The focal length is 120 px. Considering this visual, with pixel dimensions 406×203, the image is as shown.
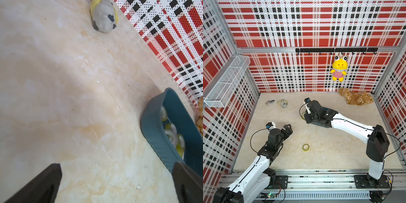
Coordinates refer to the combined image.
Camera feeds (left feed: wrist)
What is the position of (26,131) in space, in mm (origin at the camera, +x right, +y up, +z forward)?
(-95, -36, 168)

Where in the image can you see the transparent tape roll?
(175, 138)

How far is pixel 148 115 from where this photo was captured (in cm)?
28.4

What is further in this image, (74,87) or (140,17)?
(140,17)

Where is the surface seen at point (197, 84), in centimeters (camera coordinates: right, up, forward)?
(50.5, 8.4, 57.6)

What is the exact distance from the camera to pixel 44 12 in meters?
0.237

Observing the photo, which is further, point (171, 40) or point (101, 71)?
point (171, 40)

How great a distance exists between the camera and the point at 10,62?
0.596 feet

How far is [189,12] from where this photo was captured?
388mm

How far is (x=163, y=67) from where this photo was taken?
50.8 cm

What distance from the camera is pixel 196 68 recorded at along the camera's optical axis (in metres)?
0.521

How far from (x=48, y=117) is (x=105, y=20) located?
233 millimetres

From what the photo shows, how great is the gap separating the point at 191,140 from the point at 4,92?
49.8 centimetres

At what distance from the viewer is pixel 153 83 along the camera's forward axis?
409 mm

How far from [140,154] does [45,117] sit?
0.705 ft

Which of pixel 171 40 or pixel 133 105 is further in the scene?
pixel 171 40

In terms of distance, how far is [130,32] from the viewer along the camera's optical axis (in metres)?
0.418

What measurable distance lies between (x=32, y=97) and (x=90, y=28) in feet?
0.687
